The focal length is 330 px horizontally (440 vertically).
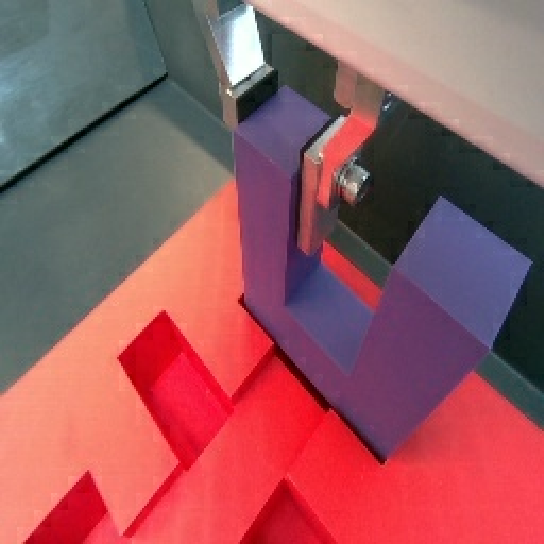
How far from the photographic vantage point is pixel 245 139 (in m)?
0.129

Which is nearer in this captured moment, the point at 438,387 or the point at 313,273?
the point at 438,387

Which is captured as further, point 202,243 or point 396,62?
point 202,243

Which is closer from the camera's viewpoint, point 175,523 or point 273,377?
point 175,523

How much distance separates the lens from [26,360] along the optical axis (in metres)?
0.251

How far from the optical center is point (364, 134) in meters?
0.109

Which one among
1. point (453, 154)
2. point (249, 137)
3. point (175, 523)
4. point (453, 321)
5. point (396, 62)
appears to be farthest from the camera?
point (453, 154)

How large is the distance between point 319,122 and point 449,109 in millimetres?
69

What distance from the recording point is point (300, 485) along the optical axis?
0.505ft

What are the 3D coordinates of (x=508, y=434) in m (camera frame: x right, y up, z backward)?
(0.118, -0.059, -0.160)

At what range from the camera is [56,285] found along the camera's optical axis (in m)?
0.281

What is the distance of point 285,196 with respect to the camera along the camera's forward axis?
12.7cm

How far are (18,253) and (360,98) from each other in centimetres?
32.2

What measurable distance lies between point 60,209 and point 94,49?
0.153 meters

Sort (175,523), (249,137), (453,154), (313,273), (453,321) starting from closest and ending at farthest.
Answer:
1. (453,321)
2. (249,137)
3. (175,523)
4. (313,273)
5. (453,154)

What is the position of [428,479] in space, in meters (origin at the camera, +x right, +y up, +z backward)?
(0.075, -0.072, -0.153)

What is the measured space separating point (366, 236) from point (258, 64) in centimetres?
17.4

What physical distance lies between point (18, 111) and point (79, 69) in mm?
72

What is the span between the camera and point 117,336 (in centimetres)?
19.6

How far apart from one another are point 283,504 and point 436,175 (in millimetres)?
188

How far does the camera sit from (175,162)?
34.1 cm

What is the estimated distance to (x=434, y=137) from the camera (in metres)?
0.220

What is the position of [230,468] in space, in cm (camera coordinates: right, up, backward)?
(-1.8, -7.5, -16.7)
